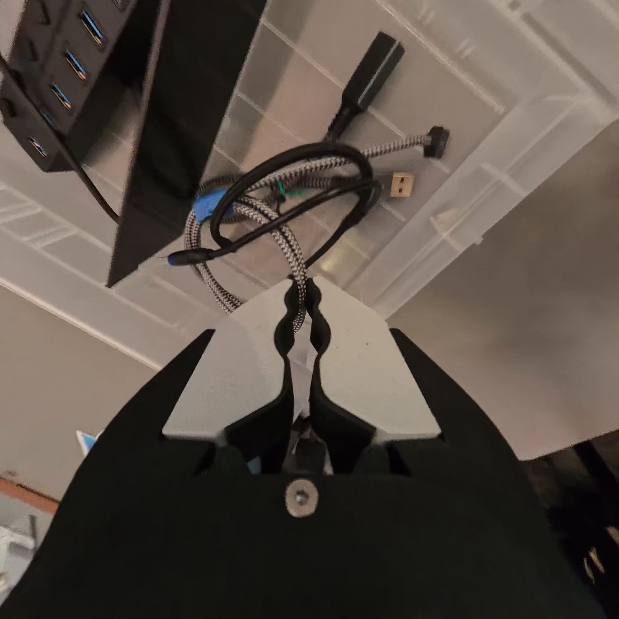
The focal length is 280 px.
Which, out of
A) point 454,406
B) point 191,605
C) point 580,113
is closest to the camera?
point 191,605

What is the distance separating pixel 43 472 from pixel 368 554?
1178 millimetres

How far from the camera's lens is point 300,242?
204mm

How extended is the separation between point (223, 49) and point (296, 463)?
450 millimetres

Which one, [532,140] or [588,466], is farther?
[588,466]

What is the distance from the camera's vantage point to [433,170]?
0.16 meters

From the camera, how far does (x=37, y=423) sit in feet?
2.04

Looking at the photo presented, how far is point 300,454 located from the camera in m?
0.42

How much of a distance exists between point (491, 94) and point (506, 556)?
0.615 ft

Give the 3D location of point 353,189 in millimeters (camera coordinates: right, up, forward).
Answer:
(22, 59, 135)

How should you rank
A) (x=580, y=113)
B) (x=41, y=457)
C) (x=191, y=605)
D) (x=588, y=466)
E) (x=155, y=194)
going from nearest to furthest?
(x=191, y=605) < (x=580, y=113) < (x=155, y=194) < (x=588, y=466) < (x=41, y=457)

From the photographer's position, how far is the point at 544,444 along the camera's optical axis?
278 mm

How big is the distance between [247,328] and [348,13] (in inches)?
6.35

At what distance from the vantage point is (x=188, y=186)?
177 millimetres

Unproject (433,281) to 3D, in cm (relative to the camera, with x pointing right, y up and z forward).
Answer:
(9.1, 2.1, 20.6)

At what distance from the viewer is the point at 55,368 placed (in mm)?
477

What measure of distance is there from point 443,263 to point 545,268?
0.309ft

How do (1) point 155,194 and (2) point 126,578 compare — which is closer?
(2) point 126,578

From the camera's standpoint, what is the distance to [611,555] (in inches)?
37.94

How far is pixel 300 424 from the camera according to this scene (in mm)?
413

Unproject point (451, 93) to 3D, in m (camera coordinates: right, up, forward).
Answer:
(0.074, 0.112, 0.144)

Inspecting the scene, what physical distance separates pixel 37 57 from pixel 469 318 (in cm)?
31.1

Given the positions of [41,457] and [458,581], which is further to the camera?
[41,457]
